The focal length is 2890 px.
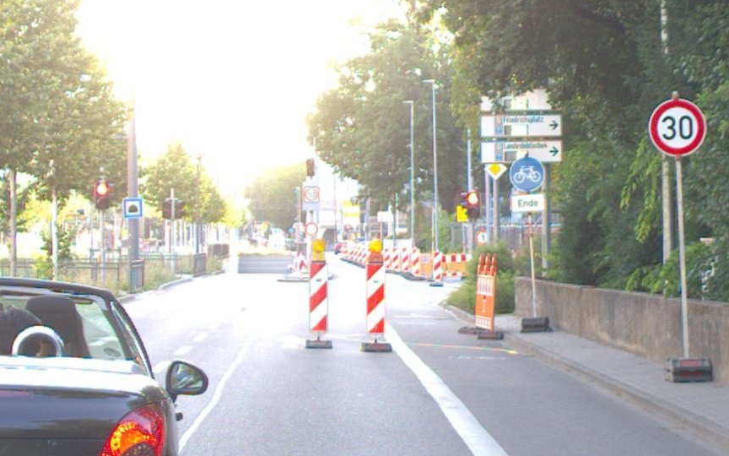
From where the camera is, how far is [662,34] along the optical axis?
42.3m

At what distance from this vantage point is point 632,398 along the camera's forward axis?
2884 centimetres

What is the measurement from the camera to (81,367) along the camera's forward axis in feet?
35.4

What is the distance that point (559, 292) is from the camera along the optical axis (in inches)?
2153

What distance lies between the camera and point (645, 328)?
39.1 meters

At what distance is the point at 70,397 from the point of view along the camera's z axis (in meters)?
9.96

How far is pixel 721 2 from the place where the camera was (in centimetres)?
3536

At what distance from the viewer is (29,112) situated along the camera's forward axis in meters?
50.9

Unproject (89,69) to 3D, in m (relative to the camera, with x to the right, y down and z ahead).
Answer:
(-5.77, -3.30, 60.78)

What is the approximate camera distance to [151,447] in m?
10.2
